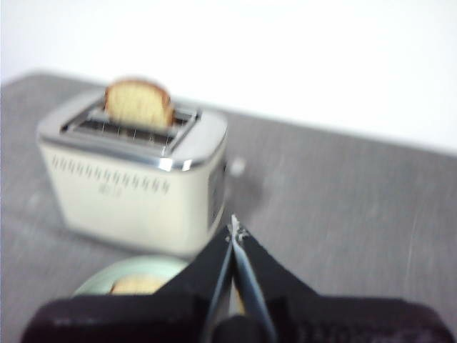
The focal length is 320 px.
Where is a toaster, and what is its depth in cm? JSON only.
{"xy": [136, 179], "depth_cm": 40.1}
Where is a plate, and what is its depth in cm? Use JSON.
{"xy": [100, 281], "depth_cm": 43.1}
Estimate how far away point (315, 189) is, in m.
0.642
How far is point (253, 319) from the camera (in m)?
0.087
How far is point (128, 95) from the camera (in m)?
0.456
